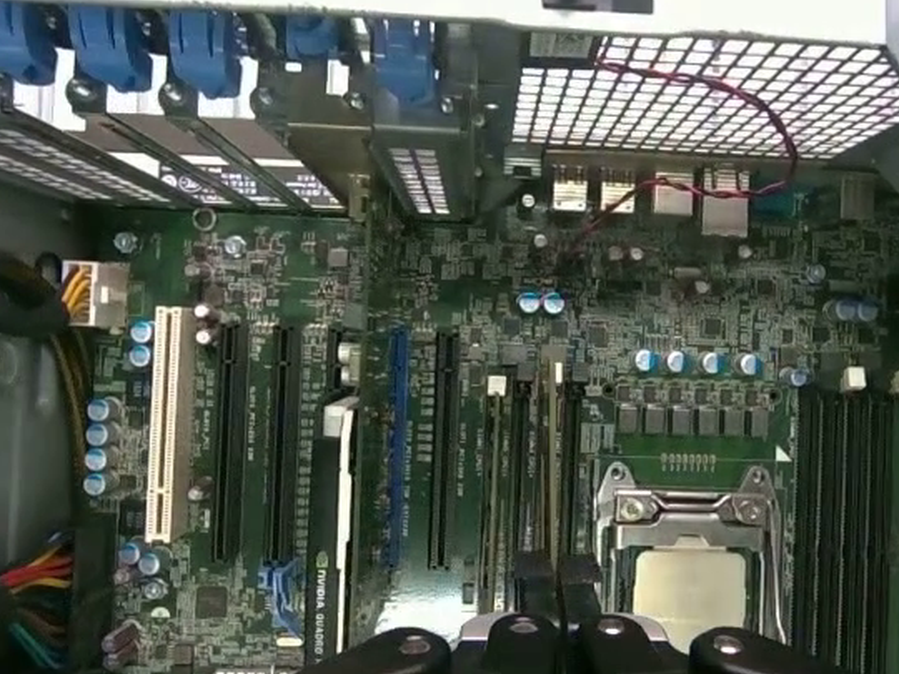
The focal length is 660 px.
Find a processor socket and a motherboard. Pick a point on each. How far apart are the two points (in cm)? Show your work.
Processor socket: at (681, 569), depth ≈ 25.1 cm
Motherboard: at (681, 303), depth ≈ 26.1 cm
Offset in the image plane ≈ 10.2 cm
Depth offset = 26.1 - 25.1 = 1.0 cm
Distance = √(offset in the image plane² + depth offset²) = √(10.2² + 1.0²) = 10.2 cm
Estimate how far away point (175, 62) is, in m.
0.135
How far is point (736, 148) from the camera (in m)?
0.219
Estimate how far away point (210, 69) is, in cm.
13.6
